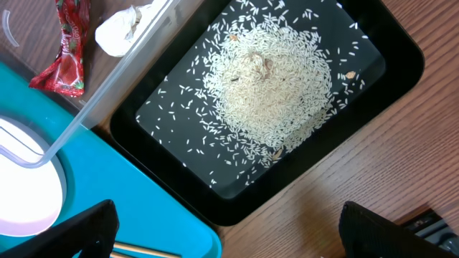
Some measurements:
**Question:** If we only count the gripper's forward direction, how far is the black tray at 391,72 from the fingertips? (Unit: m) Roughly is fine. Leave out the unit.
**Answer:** 0.17

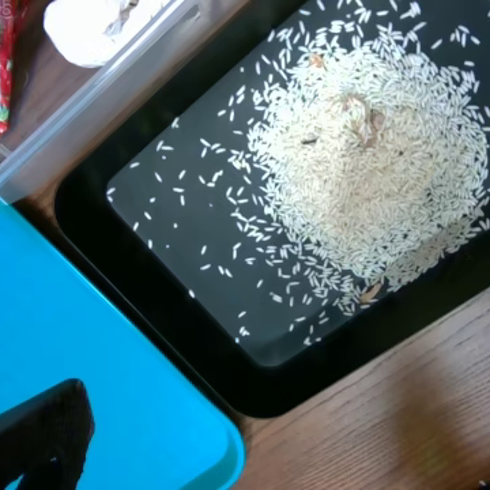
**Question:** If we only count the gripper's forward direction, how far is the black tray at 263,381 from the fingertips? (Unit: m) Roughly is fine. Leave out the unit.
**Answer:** 0.16

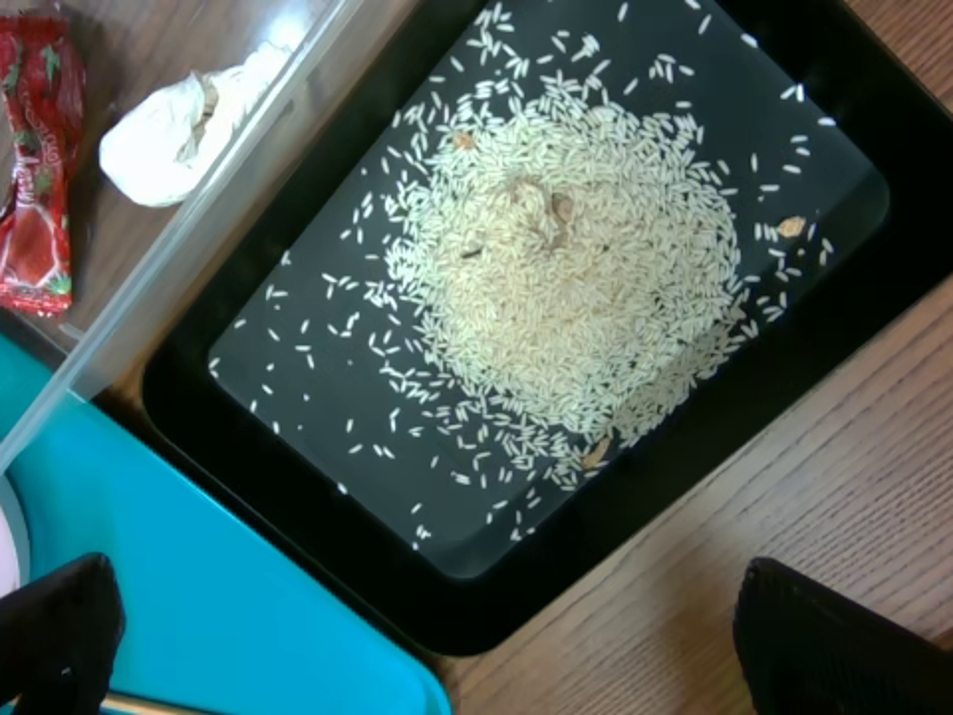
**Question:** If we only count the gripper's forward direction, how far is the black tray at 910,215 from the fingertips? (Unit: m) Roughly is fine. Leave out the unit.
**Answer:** 0.17

